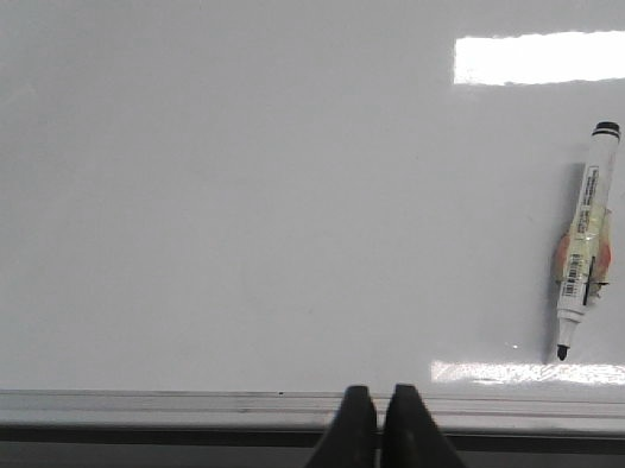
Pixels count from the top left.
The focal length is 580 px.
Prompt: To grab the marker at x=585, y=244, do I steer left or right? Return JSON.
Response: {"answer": "right"}

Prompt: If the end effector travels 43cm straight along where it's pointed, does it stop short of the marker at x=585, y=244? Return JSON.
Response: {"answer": false}

